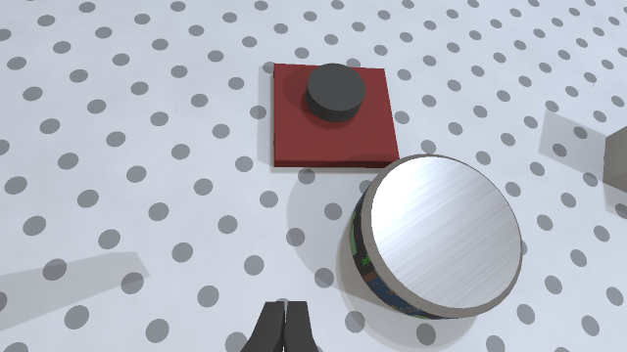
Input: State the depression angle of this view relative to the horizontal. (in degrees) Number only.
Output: 65
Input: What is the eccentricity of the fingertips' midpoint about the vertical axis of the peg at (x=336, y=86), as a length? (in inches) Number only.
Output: 5
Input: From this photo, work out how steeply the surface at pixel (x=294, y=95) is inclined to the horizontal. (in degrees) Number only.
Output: 0
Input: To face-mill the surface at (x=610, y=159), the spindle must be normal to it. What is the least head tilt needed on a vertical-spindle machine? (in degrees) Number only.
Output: 90
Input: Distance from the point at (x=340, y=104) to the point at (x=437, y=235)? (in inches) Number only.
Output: 4
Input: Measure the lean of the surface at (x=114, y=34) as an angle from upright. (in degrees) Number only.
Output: 90
